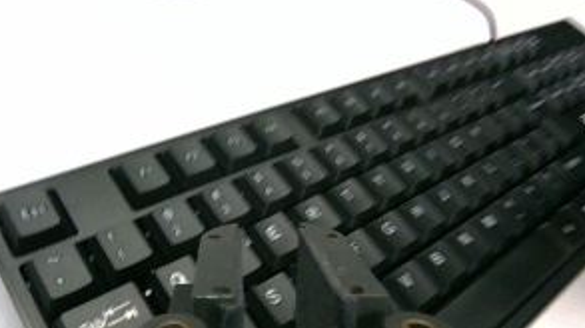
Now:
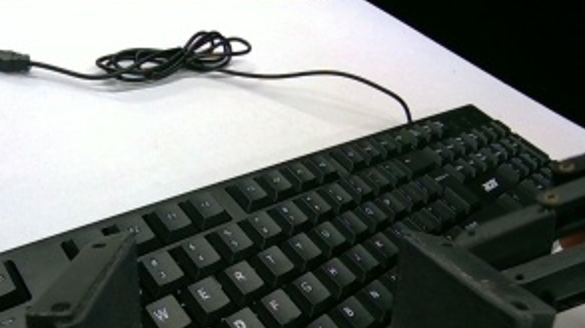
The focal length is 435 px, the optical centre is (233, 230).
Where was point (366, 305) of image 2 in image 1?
[455, 252]
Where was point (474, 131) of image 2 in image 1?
[572, 50]
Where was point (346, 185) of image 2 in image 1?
[428, 110]
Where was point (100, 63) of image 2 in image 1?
out of view
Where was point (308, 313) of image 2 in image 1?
[390, 259]
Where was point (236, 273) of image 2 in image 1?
[308, 210]
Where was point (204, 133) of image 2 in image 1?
[259, 46]
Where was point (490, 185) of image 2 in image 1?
out of view
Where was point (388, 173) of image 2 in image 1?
[475, 98]
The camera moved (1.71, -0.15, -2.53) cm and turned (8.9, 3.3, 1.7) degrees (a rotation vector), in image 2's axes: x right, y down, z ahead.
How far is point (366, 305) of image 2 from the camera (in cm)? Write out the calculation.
In image 1: (455, 252)
Lens distortion: small
Without the rotation = (455, 252) rotated by (-8.9, -3.3, -1.7) degrees = (430, 313)
Parallax in x = 430 − 366 = 64 px
Pixels from centre = 430 − 233 = 197 px
Depth = (focal length × move right − pixels from centre × move ahead) ÷ parallax = (435 × 1.71 − 197 × (-2.53)) ÷ 64 = (743.85 − (-498.41)) ÷ 64 = 1242.26 ÷ 64 = 19.4 cm
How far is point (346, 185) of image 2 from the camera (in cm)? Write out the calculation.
In image 1: (428, 110)
Lens distortion: small
Without the rotation = (428, 110) rotated by (-8.9, -3.3, -1.7) degrees = (391, 177)
Parallax in x = 391 − 346 = 45 px
Pixels from centre = 391 − 233 = 158 px
Depth = (focal length × move right − pixels from centre × move ahead) ÷ parallax = (435 × 1.71 − 158 × (-2.53)) ÷ 45 = (743.85 − (-399.74)) ÷ 45 = 1143.59 ÷ 45 = 25.4 cm
